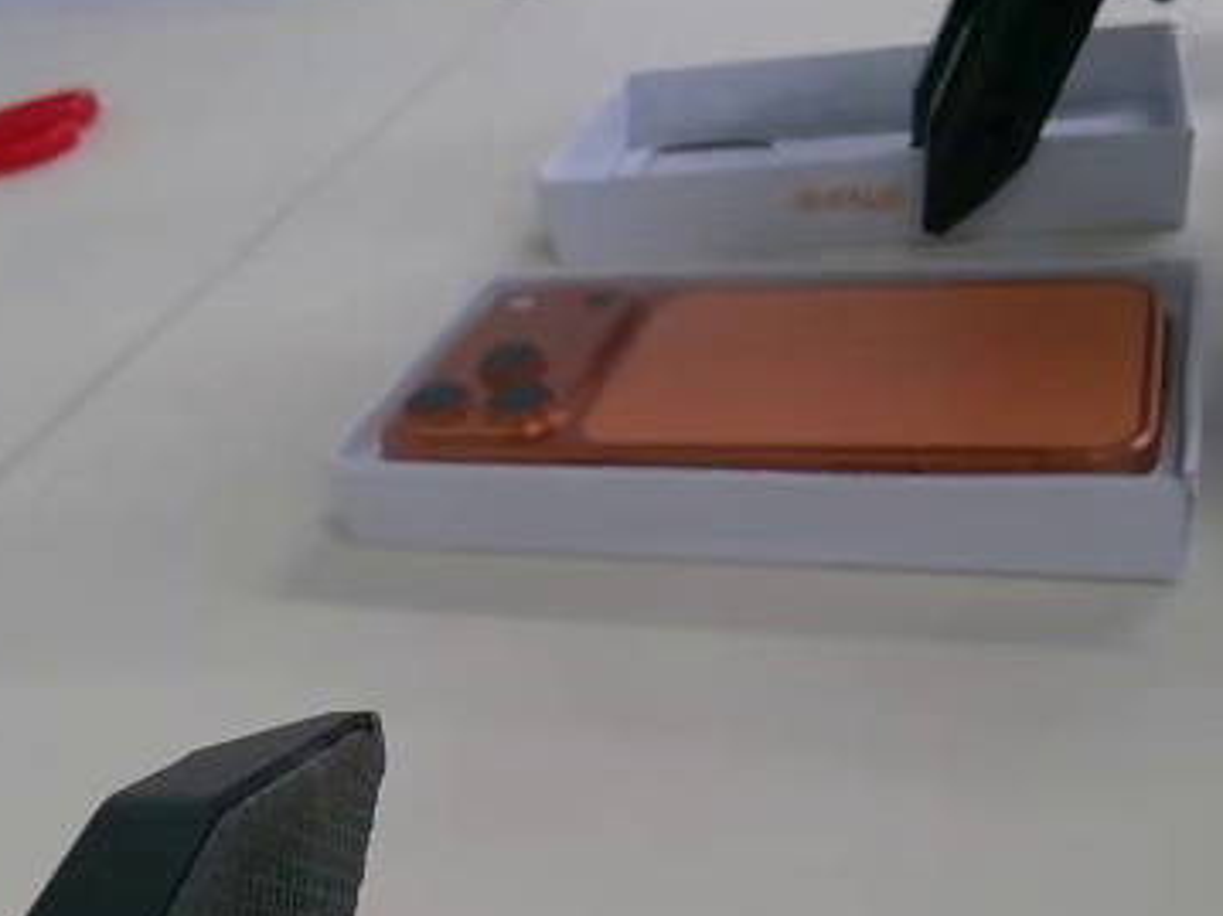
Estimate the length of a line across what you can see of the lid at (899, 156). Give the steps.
Physical size ~ 17.4 cm
Endpoints: (540, 197), (1190, 124)
Size in the image = sqrt((1190 - 540)**2 + (197 - 124)**2) = 654 px
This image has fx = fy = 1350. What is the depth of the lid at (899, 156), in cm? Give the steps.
Depth = focal length * physical size / size in the image = 1350 * 17.4 / 654 = 35.9 cm
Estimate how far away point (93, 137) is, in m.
0.580
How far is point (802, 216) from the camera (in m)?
0.366
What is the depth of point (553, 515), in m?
0.267
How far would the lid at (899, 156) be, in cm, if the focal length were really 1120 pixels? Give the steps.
Depth = focal length * physical size / size in the image = 1120 * 17.4 / 654 = 29.8 cm
